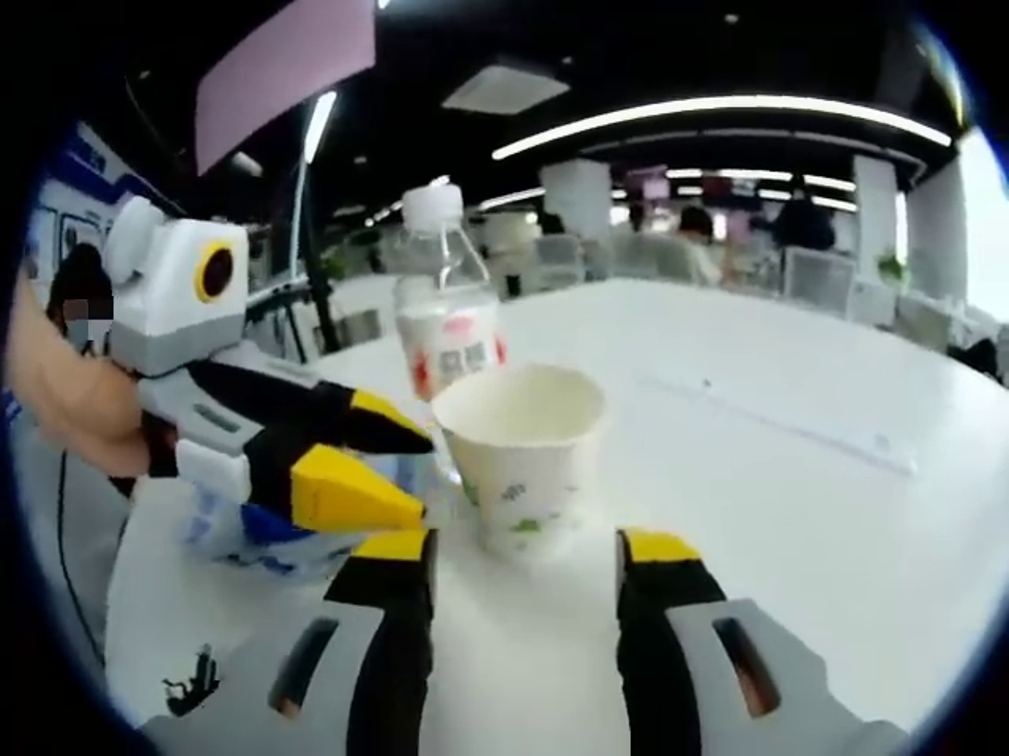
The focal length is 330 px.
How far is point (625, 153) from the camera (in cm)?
395.7
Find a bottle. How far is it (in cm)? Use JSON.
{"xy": [446, 295], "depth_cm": 15.7}
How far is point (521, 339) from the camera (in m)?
0.481
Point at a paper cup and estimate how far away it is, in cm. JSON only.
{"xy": [533, 500], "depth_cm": 12.2}
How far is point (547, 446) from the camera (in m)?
0.110
